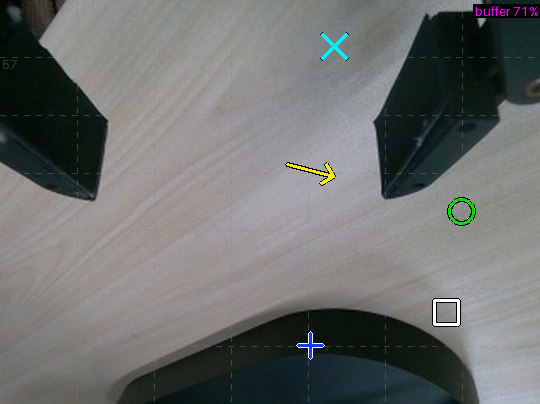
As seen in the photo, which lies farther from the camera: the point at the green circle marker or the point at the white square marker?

the point at the white square marker

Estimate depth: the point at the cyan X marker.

approx. 5.2 inches

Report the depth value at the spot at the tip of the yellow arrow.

approx. 6.3 inches

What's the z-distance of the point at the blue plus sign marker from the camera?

approx. 7.2 inches

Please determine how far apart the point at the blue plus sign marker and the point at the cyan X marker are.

approx. 5.5 inches

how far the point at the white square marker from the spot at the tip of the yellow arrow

approx. 3.7 inches

